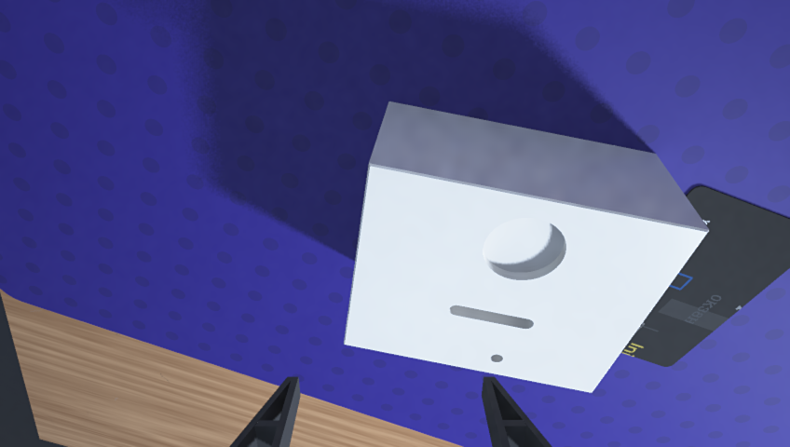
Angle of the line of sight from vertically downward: 37°
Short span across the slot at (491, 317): 0.5 centimetres
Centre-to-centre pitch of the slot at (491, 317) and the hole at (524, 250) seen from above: 2.9 centimetres
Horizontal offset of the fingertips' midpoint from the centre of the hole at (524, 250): 4.0 centimetres
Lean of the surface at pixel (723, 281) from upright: 90°
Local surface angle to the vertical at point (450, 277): 90°
